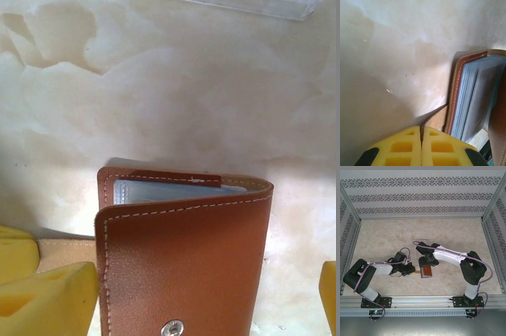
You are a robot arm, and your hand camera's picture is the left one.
To aim at the card holder at (188,231), where should the TCP go, across and up or down in inches?
Answer:
0.3 inches to the left, 0.4 inches up.
